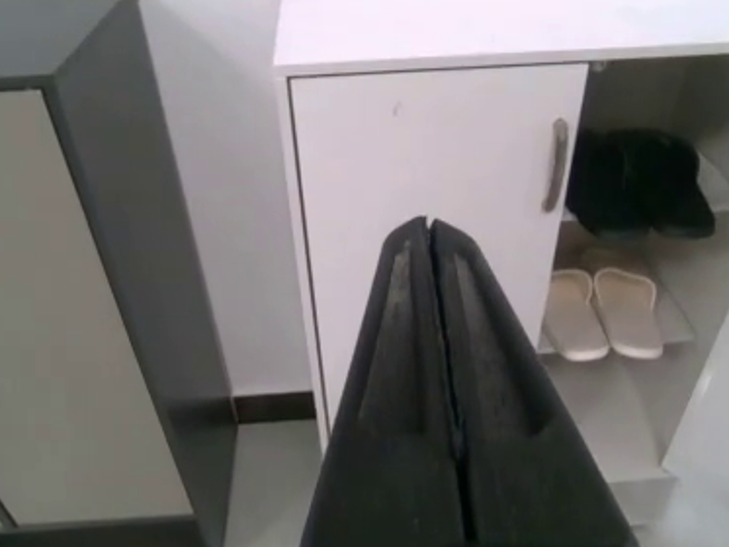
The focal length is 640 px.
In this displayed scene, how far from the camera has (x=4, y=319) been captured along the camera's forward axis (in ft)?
2.513

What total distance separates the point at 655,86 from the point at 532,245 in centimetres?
40.7

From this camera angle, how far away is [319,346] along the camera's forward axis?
0.817 metres

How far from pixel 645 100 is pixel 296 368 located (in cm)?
80.6

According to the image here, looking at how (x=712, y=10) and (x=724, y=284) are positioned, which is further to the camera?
(x=724, y=284)

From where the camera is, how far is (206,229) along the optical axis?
3.554 feet

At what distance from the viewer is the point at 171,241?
959mm

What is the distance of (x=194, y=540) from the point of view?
44.22 inches

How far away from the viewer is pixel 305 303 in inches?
30.35

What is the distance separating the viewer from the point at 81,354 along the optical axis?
31.81 inches

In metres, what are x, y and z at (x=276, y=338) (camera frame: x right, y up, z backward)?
(-0.170, -0.128, -1.255)

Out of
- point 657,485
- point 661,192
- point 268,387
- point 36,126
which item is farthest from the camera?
point 268,387

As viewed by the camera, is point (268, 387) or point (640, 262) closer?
point (640, 262)

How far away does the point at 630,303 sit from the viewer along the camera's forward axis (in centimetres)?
98.6

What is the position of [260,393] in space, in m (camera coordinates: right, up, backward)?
(-0.216, -0.252, -1.349)

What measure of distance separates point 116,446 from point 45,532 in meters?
0.360

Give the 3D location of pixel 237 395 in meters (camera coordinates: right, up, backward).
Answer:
(-0.263, -0.255, -1.341)

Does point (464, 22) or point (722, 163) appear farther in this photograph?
point (722, 163)

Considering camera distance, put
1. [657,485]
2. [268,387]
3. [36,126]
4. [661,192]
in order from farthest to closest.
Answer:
1. [268,387]
2. [657,485]
3. [661,192]
4. [36,126]

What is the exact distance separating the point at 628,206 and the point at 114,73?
64.3cm

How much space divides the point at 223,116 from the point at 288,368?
0.559 m

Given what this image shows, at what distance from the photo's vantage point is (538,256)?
74.7 centimetres

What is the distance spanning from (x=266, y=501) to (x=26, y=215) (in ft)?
2.504
